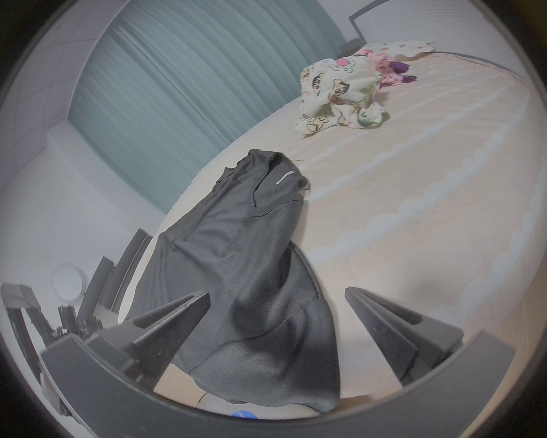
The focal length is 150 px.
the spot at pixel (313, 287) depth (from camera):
3.8in
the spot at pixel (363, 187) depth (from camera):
5.2in
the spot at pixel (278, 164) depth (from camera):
10.4in
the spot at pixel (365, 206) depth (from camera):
4.6in
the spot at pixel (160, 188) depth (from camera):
73.4in
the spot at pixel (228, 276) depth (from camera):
6.1in
